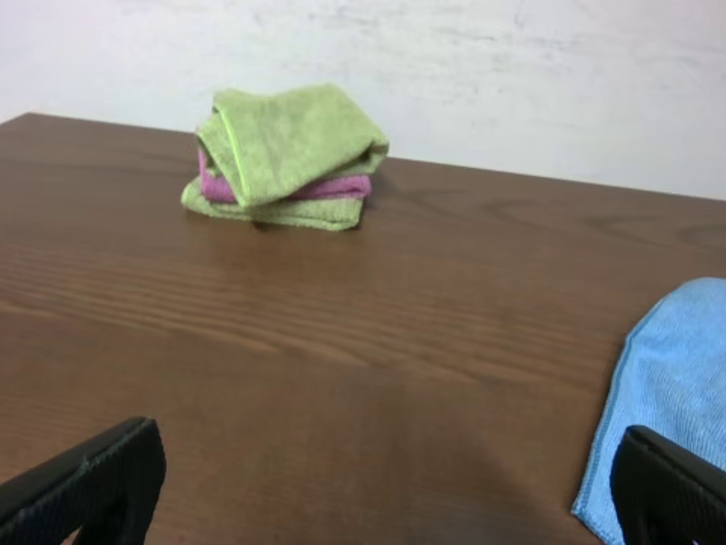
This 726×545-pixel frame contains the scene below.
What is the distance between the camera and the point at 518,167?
0.630m

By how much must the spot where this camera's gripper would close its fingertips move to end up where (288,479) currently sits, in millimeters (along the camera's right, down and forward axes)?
(-43, 76, 168)

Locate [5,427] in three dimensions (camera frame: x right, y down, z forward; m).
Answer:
(-0.200, 0.087, 0.281)

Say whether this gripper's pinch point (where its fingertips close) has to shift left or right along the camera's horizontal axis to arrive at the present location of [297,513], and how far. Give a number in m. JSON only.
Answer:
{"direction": "left", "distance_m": 0.036}

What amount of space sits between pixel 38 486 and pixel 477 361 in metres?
0.302

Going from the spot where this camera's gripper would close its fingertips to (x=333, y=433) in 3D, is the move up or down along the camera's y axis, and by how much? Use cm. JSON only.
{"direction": "down", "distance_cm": 6.0}

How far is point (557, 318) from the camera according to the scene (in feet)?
1.254

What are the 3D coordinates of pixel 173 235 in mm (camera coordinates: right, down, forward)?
(-171, -33, 452)

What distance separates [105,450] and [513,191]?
0.544 metres

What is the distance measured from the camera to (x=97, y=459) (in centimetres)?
7.7

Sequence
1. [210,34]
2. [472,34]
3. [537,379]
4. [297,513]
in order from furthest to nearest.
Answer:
[210,34]
[472,34]
[537,379]
[297,513]

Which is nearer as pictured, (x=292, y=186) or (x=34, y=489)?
(x=34, y=489)

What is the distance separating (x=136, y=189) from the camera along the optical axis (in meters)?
0.519

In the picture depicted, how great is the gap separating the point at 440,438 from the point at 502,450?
3.6 centimetres

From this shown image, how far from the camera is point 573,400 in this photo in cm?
31.5

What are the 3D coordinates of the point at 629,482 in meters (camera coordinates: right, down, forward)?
(0.049, 0.039, 0.087)

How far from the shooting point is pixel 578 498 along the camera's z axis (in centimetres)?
25.5

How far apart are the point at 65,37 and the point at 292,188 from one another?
1.457 feet

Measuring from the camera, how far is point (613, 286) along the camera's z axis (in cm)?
42.1

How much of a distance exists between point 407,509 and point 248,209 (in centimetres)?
30.7

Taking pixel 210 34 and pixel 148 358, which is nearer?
pixel 148 358

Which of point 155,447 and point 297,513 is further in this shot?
point 297,513

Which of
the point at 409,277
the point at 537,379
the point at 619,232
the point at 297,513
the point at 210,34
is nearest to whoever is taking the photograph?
the point at 297,513

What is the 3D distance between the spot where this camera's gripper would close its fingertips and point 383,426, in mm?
206

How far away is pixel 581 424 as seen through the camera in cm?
29.9

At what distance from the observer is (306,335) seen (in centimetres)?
35.3

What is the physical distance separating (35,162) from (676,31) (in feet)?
2.385
